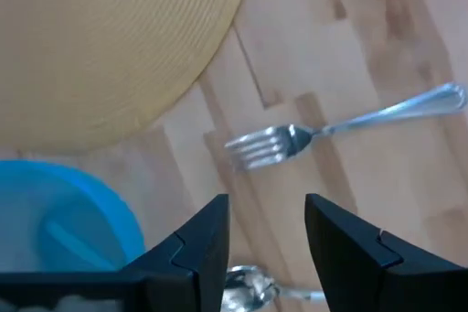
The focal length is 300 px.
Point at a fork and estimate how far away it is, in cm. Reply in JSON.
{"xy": [261, 148], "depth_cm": 24.9}
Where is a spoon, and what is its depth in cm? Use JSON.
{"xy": [251, 288], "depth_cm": 25.1}
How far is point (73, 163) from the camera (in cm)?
27.1
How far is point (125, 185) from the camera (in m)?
0.27
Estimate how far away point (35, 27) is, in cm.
26.3
